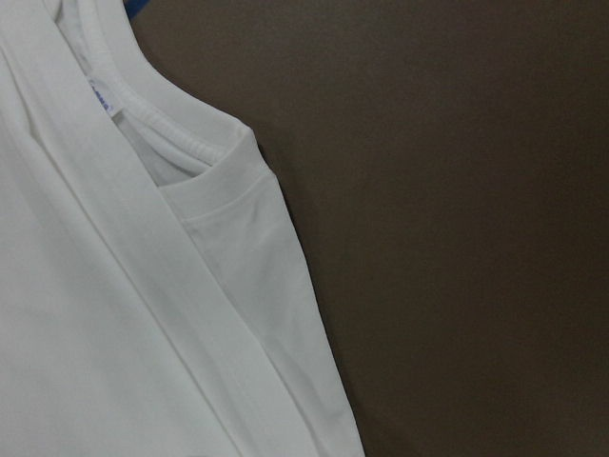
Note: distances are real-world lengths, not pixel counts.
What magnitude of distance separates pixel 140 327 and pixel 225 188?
9.1 cm

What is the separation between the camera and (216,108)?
234 millimetres

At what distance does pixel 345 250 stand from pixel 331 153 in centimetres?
4.8

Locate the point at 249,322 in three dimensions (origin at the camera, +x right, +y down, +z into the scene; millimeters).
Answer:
(-28, 49, 224)

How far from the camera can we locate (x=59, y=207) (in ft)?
0.839

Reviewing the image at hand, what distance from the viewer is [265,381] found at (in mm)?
221

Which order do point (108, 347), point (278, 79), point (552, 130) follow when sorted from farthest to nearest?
point (108, 347) > point (278, 79) > point (552, 130)

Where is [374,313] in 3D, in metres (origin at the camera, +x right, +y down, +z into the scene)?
(0.033, 0.041, 0.210)

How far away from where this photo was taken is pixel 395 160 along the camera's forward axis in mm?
210

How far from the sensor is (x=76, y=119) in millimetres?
252

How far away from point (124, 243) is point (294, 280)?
0.325 feet

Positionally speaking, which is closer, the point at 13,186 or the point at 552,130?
the point at 552,130

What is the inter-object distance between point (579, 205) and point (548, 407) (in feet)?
0.292

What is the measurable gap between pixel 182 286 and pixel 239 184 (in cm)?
6.2

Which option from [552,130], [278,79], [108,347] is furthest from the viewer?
[108,347]

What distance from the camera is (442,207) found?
20.4 cm

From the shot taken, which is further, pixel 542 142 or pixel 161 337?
pixel 161 337

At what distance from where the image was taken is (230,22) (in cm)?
23.3

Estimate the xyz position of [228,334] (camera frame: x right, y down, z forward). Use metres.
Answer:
(-0.040, 0.055, 0.227)

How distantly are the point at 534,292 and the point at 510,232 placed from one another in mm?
28

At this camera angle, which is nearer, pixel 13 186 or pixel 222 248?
pixel 222 248

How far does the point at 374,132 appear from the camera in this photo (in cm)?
21.3

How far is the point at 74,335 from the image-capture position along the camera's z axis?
0.252 m
